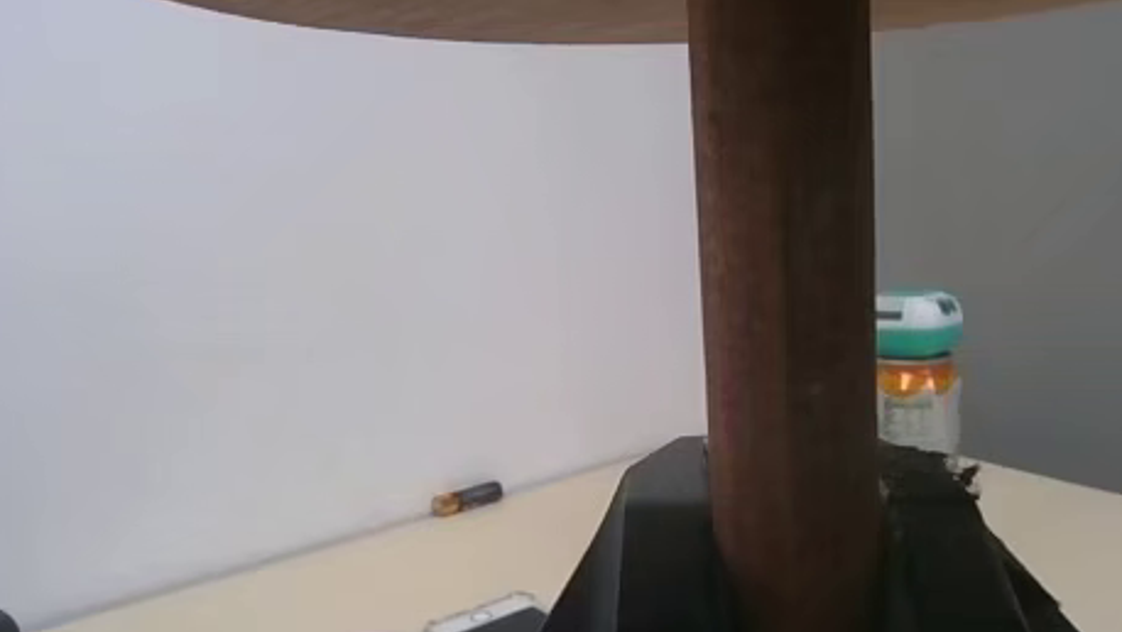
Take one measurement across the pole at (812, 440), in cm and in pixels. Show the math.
Real size ≈ 1.2 cm
Endpoints: (709, 443), (875, 439)
Size in the image = √((875 - 709)² + (443 - 439)²) = 166 px
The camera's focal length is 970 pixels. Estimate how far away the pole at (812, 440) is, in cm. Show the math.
Depth = focal length · real size / size in the image = 970 · 1.2 / 166 = 7.0 cm
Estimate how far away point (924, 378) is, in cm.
57.2
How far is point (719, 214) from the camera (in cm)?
6.8
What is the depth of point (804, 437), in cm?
6.6
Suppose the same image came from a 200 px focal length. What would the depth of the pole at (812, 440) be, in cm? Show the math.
Depth = focal length · real size / size in the image = 200 · 1.2 / 166 = 1.4 cm
